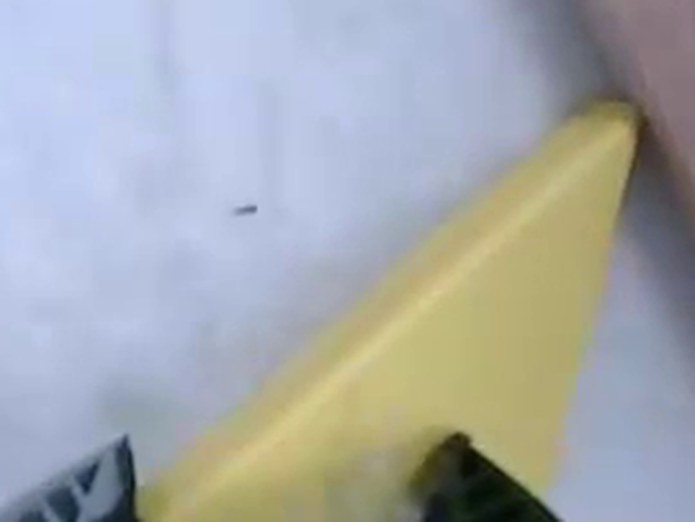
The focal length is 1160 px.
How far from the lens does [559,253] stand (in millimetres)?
146

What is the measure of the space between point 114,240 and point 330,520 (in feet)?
0.140

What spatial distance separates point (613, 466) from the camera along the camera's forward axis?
6.16 inches

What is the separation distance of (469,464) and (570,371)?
3.1cm

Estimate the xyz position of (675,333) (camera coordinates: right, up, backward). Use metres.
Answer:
(0.042, -0.009, -0.154)

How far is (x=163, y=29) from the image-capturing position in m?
0.137

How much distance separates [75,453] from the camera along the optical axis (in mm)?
147

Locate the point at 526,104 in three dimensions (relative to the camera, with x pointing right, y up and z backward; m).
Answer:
(0.022, 0.019, -0.148)

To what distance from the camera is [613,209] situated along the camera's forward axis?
0.147 m

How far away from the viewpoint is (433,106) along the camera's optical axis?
14.6 cm

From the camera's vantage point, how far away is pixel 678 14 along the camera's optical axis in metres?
0.141

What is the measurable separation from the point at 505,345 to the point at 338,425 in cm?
2.5

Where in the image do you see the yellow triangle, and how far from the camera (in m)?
(423, 358), 0.142 m

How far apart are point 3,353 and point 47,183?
2.3 centimetres

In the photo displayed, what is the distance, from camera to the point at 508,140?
14.8 cm
